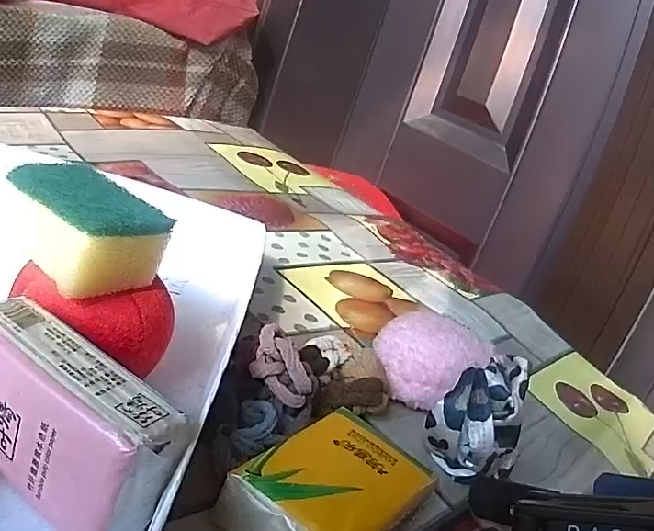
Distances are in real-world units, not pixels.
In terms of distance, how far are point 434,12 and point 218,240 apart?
28.38 inches

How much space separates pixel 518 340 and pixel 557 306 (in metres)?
0.199

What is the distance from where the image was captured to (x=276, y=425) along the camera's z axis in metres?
0.217

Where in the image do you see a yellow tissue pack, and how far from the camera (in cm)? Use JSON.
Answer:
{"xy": [332, 500], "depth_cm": 17.1}

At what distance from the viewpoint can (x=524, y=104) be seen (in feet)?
2.533

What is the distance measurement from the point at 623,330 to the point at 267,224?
39.6cm

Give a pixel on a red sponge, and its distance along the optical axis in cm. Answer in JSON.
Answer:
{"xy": [126, 330], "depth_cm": 18.6}

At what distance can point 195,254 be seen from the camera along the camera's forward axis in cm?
33.0

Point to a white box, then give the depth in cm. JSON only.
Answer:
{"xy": [190, 367], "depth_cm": 24.7}

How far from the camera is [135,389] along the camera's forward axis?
14.6 cm

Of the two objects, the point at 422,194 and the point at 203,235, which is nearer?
the point at 203,235

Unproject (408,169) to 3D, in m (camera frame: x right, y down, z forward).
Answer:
(0.135, -0.159, 0.917)

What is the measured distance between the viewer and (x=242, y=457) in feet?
0.645

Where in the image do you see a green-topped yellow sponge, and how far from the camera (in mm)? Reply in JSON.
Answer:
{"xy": [94, 229], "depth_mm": 169}

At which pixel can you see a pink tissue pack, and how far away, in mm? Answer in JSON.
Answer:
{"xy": [52, 422], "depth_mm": 133}

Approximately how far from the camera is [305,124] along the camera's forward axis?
3.090 feet

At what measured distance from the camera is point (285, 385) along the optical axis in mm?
229

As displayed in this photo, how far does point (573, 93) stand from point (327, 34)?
39.6 cm

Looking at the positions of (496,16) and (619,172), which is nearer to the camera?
(619,172)

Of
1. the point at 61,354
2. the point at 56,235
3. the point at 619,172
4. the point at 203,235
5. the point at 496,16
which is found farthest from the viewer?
the point at 496,16

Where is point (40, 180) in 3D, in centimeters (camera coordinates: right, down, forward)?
(-10.0, -3.4, 18.4)

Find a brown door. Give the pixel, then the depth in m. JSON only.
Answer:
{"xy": [649, 58], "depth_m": 0.521}

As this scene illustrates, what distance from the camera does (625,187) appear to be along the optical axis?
55.2 cm
